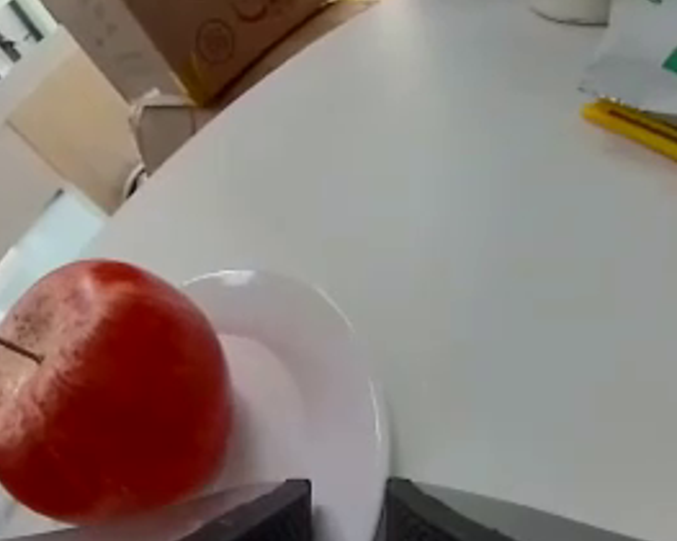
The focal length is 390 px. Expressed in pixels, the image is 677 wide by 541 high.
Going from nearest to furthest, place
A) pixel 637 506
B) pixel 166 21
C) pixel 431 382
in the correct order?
pixel 637 506
pixel 431 382
pixel 166 21

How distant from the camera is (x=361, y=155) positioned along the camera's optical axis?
200 mm

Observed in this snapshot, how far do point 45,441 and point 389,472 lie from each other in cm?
9.3

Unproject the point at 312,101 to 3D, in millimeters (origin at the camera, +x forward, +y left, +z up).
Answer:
(255, 18, 115)

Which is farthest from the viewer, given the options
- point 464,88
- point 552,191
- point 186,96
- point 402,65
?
point 186,96

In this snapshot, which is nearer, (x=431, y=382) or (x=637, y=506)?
(x=637, y=506)

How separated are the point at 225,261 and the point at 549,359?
15.0 cm

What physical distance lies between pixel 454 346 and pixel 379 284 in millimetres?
39

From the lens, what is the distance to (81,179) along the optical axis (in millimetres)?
1031

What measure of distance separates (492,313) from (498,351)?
14 mm

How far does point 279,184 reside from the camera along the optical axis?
21.2 cm

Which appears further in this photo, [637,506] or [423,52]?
[423,52]

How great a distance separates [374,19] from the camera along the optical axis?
31.1cm

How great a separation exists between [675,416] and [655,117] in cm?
12.1

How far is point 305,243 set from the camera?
17.7cm

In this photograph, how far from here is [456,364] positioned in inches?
4.68

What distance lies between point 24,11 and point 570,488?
356.6 centimetres

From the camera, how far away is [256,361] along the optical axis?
144mm

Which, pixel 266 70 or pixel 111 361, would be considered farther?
pixel 266 70

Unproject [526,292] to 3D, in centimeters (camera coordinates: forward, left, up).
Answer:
(12.4, -6.4, -0.7)

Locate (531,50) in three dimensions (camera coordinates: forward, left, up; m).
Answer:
(0.209, -0.118, 0.137)

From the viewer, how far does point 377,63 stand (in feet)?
0.848

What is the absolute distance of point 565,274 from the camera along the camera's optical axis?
123mm
